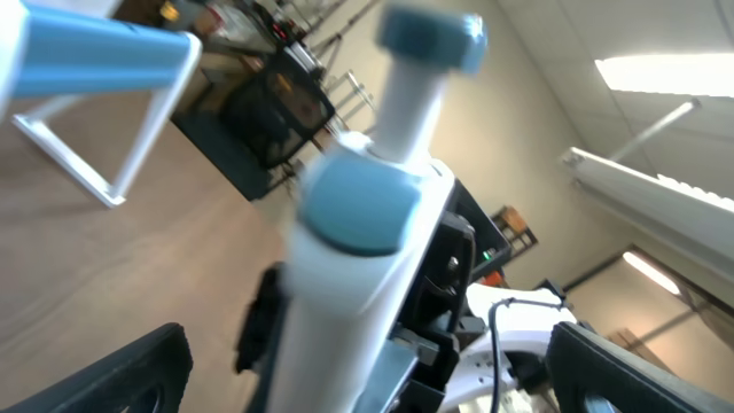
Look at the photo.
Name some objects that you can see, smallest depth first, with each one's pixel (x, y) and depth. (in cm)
- blue white stand: [69, 56]; 30.5 cm
- black chair: [252, 139]; 201.8 cm
- white ceiling light: [707, 75]; 236.3 cm
- white ceiling light: [641, 265]; 429.7 cm

